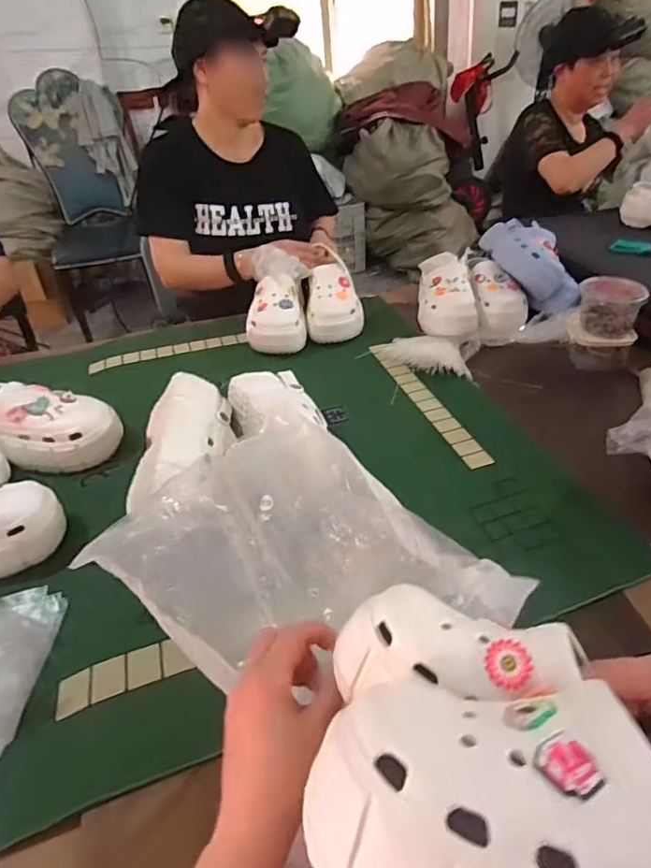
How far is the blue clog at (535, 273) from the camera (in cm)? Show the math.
Edge pixels: (500, 222), (573, 307)
True size ~ 24.1 cm
Apparent size = sqrt((573 - 500)**2 + (307 - 222)**2) = 112 px
Focal length ~ 530 px
Depth = focal length * true size / apparent size = 530 * 24.1 / 112 = 114.0 cm
